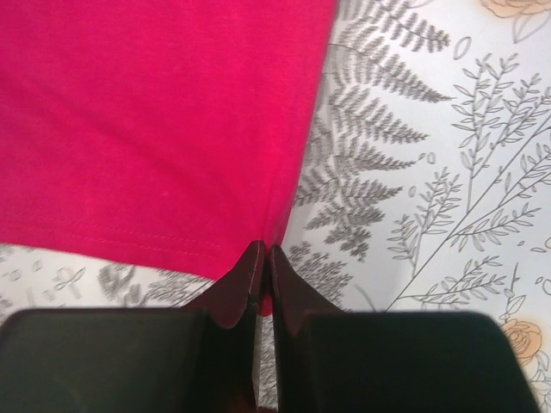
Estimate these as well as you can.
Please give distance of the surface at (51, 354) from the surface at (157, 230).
They're about 13.9 centimetres apart.

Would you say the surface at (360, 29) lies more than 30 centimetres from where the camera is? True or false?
False.

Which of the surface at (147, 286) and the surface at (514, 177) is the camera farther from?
The surface at (147, 286) is more distant.

